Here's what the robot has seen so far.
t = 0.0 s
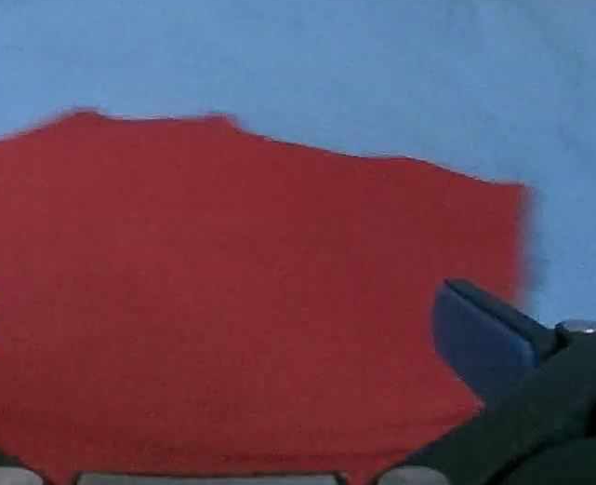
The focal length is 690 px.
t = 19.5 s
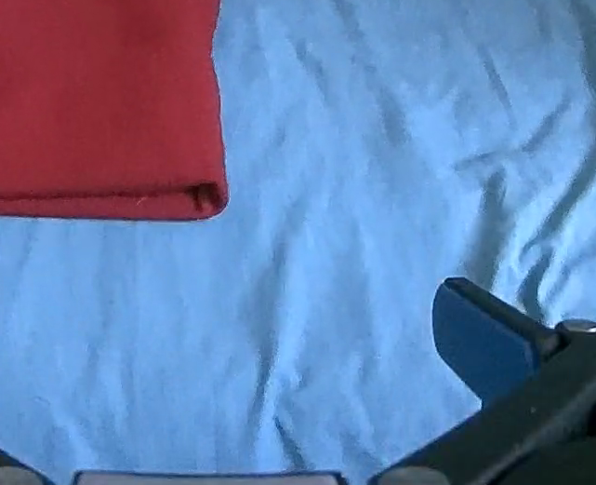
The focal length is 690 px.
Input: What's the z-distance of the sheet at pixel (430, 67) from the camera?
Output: 465 mm
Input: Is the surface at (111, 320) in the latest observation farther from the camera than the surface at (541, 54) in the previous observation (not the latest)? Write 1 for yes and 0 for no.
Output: 0
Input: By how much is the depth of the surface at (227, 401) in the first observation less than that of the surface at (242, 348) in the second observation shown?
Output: 65 mm
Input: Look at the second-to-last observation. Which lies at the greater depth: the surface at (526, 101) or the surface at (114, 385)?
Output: the surface at (526, 101)
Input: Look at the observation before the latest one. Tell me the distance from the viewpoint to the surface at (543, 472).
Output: 63 mm
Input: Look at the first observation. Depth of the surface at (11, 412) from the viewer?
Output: 251 mm
